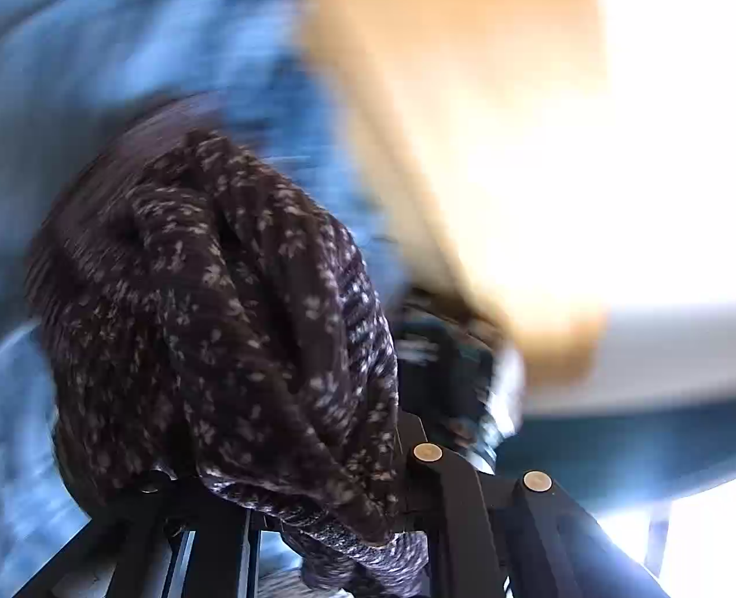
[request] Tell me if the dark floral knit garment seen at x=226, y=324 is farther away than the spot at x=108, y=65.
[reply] No.
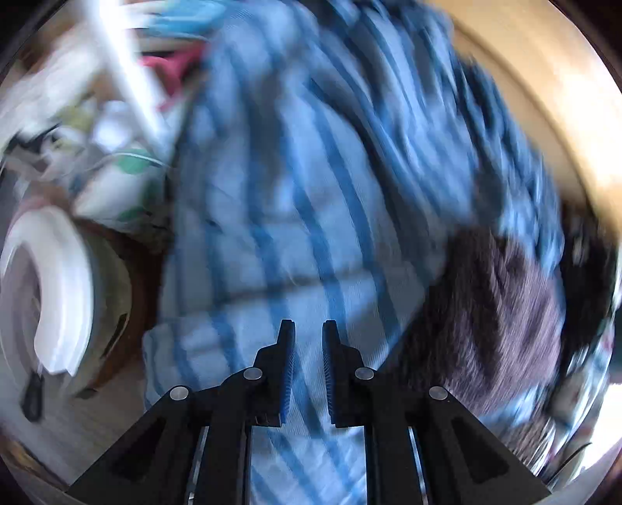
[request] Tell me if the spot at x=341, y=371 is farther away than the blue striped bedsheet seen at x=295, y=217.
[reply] No.
